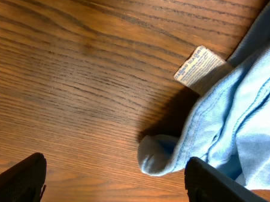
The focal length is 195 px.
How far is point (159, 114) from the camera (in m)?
0.149
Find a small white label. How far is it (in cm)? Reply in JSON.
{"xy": [199, 67], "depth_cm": 12.5}
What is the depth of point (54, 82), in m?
0.136
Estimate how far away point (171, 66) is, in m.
0.126
